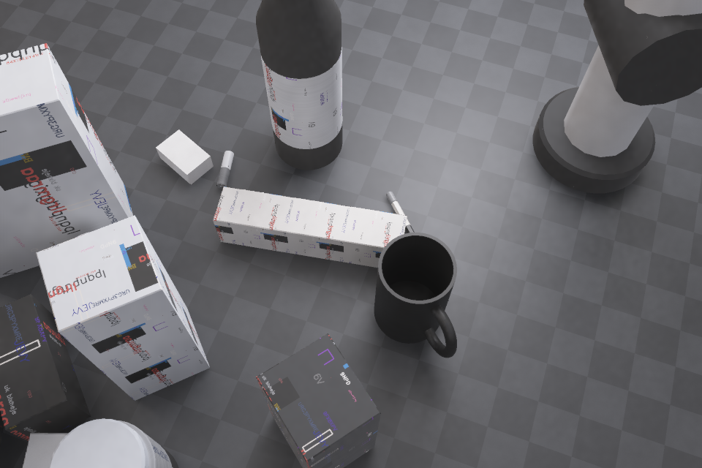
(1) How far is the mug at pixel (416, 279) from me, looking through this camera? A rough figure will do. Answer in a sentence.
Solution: I'd estimate 673 millimeters.
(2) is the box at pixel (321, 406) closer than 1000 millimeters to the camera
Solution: yes
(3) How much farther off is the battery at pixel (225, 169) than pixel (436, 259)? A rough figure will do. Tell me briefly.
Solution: by 118 millimeters
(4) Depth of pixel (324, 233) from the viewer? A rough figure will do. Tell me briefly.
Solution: Maybe 654 millimeters.
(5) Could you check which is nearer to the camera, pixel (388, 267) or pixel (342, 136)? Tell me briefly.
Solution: pixel (388, 267)
